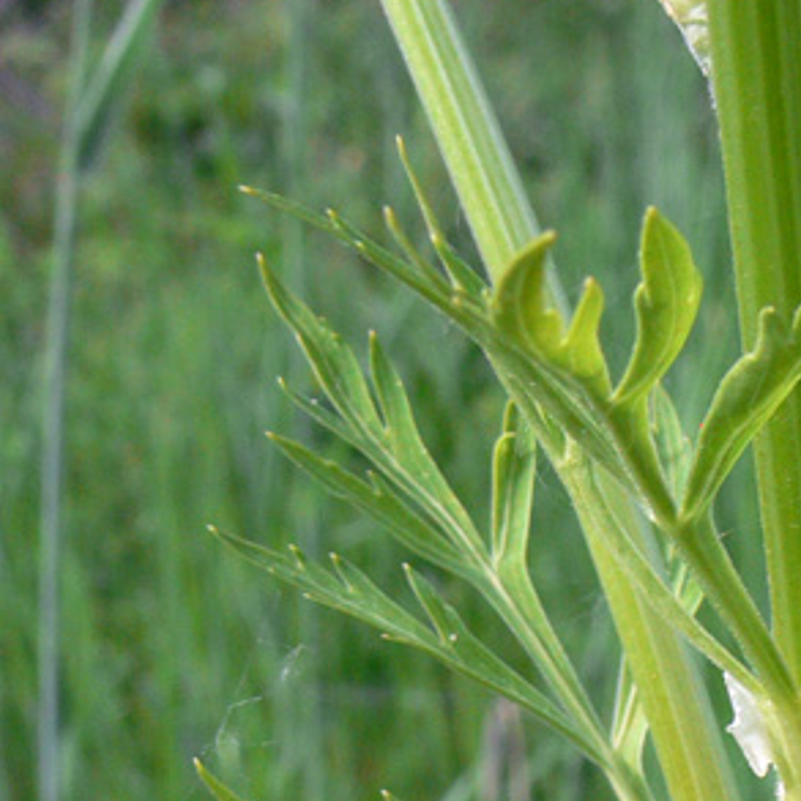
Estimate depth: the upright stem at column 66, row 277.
19 inches.

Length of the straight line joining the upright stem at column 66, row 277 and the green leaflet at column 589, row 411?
11 inches.

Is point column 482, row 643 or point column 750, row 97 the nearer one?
Point column 750, row 97.

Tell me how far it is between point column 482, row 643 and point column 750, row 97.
3 inches.

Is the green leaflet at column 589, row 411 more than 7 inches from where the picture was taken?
Yes.

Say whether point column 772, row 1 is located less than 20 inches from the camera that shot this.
Yes.

